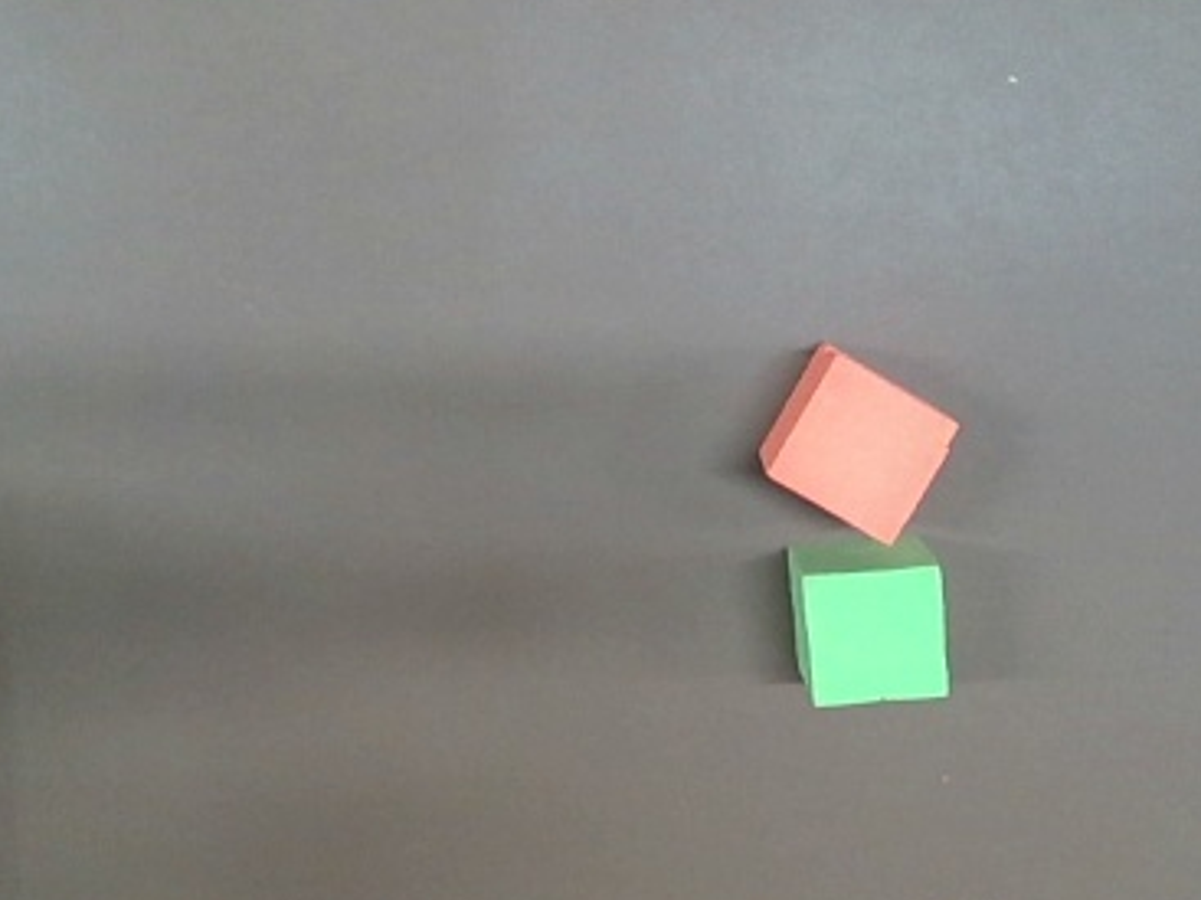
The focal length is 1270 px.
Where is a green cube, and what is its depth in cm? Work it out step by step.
Pixel: (872, 603)
Edge pixels: (796, 625), (943, 614)
Apparent span = √((943 − 796)² + (625 − 614)²) = 147 px
Actual span ≈ 6.2 cm
Depth = focal length × actual span ÷ apparent span = 1270 × 6.2 ÷ 147 = 53.6 cm
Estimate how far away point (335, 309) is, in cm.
58.2
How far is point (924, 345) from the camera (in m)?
0.57
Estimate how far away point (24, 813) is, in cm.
63.9
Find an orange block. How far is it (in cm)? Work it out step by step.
Pixel: (855, 443)
Edge pixels: (822, 505), (893, 383)
Apparent span = √((893 − 822)² + (505 − 383)²) = 141 px
Actual span ≈ 5.8 cm
Depth = focal length × actual span ÷ apparent span = 1270 × 5.8 ÷ 141 = 52.2 cm
